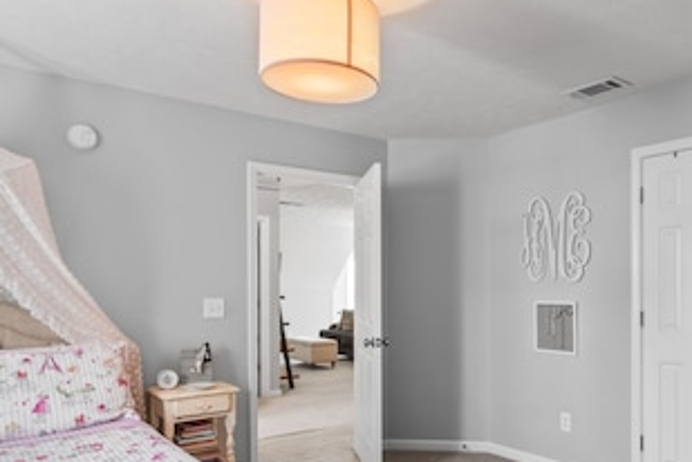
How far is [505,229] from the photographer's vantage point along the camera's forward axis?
454cm

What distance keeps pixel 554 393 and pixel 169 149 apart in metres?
3.02

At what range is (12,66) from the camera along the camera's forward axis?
12.2ft

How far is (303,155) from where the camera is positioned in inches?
181

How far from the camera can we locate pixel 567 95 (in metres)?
3.67

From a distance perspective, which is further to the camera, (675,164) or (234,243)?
(234,243)

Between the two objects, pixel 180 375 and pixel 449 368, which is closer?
pixel 180 375

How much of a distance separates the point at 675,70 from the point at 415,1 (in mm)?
1642

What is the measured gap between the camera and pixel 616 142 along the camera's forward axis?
3724mm

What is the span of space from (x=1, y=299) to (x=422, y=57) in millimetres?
2509

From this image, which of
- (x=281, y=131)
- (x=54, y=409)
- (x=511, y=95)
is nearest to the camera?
(x=54, y=409)

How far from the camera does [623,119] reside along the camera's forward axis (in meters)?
3.69

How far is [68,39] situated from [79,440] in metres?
1.89

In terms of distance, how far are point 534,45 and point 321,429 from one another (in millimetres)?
3910

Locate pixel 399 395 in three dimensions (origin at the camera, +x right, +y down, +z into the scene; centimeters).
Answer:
(46, 134, 485)

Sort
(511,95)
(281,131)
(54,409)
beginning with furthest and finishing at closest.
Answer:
(281,131) > (511,95) > (54,409)

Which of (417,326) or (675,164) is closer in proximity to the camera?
(675,164)

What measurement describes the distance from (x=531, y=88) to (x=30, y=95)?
2.82 meters

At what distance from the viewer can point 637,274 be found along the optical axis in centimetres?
349

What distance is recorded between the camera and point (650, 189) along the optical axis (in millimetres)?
3477

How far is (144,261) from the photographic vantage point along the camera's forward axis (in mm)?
3995

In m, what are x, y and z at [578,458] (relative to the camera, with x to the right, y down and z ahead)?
(1.57, 1.53, 3.82)

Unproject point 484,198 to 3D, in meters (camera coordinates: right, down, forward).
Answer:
(1.12, -0.25, 4.72)
